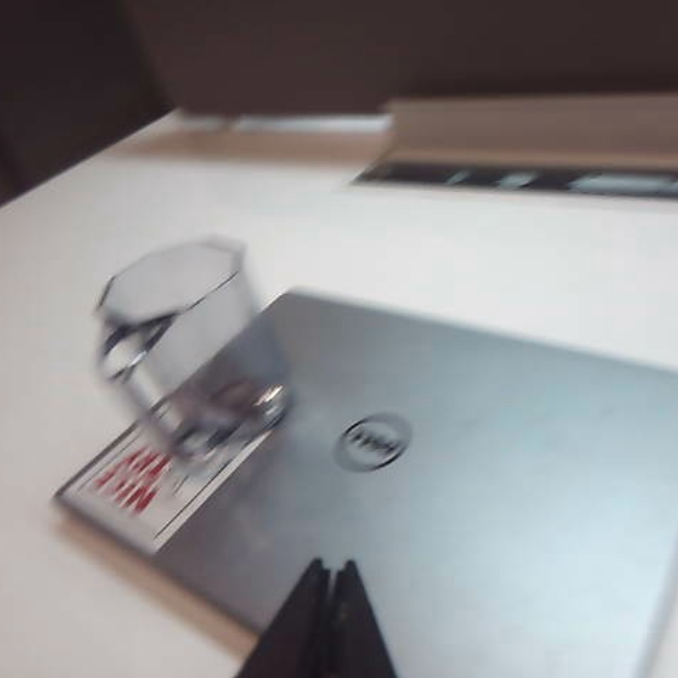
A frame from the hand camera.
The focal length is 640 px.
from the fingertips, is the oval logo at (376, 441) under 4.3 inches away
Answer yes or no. no
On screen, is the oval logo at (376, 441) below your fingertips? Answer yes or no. no
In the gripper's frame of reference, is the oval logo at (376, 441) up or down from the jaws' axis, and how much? down: 6.3 inches
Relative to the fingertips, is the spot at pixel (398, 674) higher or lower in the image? lower
